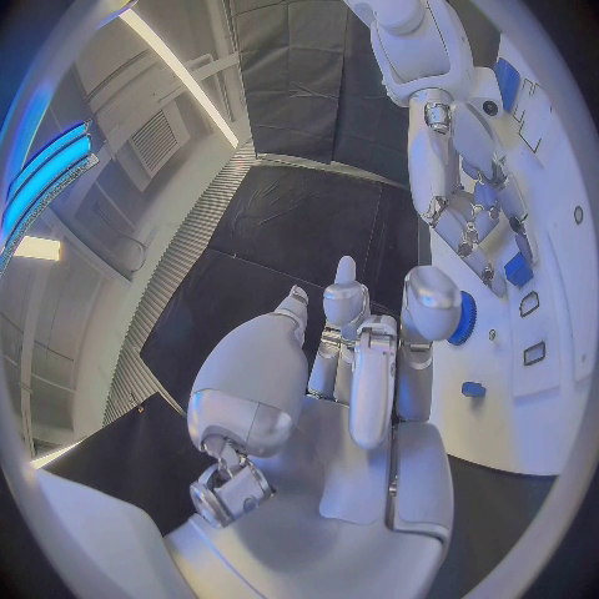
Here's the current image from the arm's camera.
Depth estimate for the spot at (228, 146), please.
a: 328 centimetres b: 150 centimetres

b

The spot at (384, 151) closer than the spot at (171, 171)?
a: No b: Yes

b

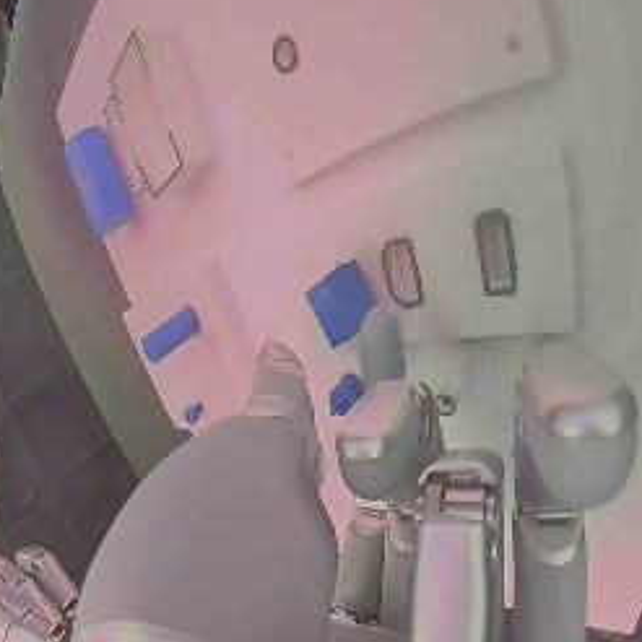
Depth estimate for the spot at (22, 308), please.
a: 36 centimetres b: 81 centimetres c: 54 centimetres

b

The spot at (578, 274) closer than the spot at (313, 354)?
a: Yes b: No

a

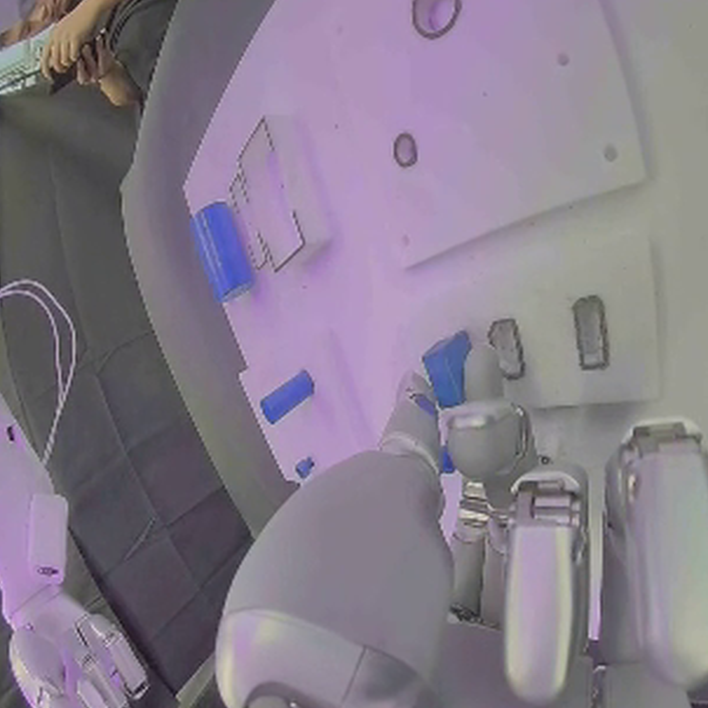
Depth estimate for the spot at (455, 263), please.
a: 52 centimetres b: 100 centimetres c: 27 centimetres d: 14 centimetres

d

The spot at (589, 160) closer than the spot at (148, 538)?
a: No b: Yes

b

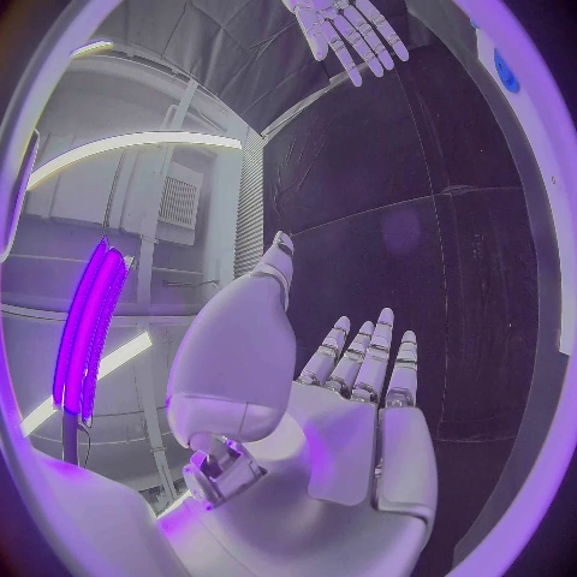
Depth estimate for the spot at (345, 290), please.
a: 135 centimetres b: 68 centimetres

b

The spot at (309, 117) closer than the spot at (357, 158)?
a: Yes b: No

b

